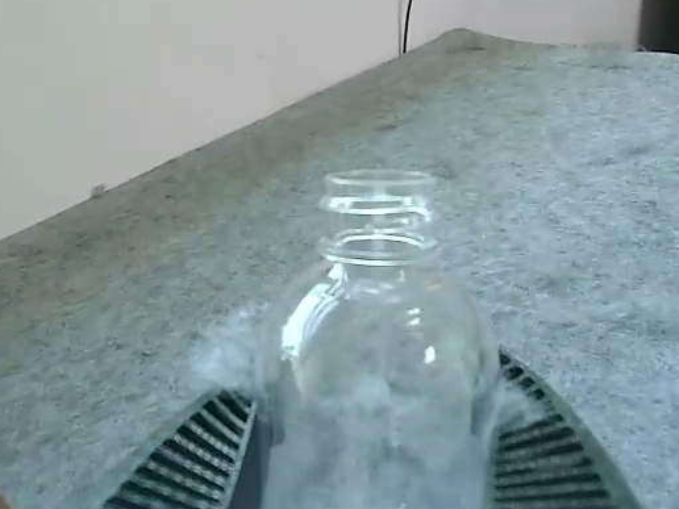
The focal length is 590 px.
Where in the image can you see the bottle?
[377, 342]

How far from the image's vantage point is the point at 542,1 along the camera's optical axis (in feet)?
2.829

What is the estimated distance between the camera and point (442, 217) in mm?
393

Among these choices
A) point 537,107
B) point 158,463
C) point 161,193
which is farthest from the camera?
point 537,107

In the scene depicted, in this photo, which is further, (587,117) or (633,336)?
(587,117)

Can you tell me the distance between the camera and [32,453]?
0.268 meters

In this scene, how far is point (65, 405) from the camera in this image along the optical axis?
29.2cm

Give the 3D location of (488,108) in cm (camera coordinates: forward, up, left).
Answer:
(52.7, 12.7, -13.0)

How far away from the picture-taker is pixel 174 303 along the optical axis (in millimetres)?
351

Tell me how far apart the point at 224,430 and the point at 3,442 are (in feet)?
0.747

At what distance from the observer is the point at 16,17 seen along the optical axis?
41.0 cm

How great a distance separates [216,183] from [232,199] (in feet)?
0.113

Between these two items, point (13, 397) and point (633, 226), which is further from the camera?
point (633, 226)

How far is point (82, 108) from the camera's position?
45.8 centimetres

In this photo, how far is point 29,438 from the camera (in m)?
0.276

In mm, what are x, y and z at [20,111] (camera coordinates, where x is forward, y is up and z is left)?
(428, 104, 232)

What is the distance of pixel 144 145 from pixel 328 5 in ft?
0.780

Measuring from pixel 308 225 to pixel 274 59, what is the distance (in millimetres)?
238
